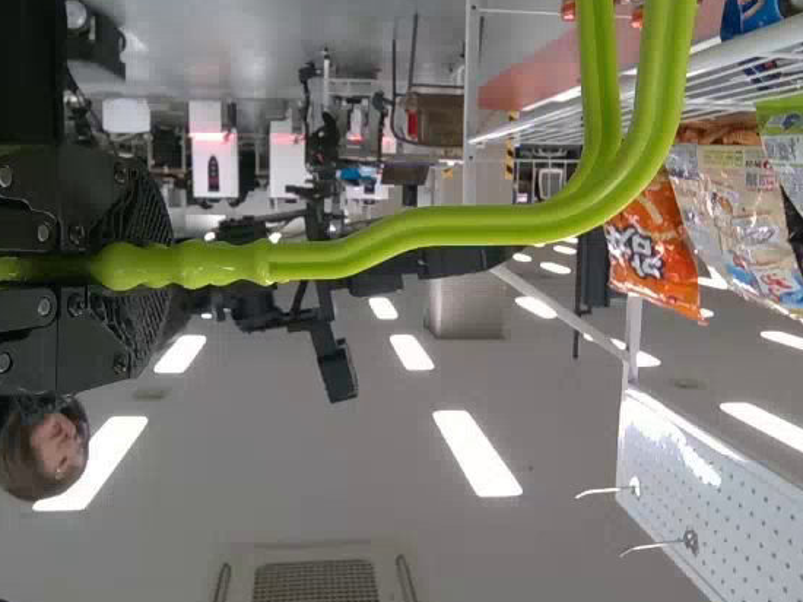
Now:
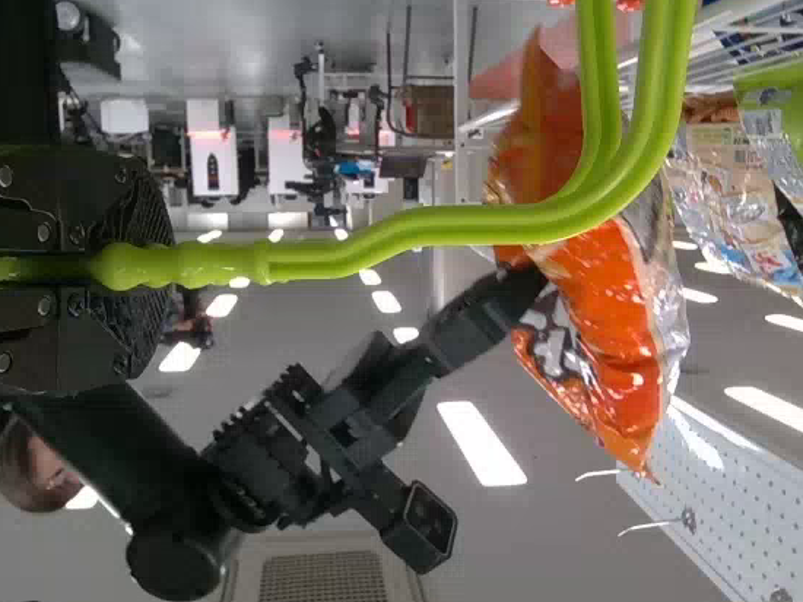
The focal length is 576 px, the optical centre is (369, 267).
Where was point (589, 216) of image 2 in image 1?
moved
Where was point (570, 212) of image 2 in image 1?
moved
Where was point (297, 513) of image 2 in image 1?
moved
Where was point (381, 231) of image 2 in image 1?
moved
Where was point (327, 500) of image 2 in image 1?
moved
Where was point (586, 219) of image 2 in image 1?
moved
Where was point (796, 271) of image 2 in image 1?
out of view
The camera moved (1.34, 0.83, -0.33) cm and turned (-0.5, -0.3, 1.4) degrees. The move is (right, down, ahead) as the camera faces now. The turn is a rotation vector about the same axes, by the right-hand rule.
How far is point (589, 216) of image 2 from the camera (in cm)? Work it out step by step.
Match in image 1: it moved, so can't triangulate
Estimated depth: about 13.6 cm
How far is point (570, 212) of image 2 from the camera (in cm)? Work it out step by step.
Match in image 1: it moved, so can't triangulate
Estimated depth: about 13.7 cm
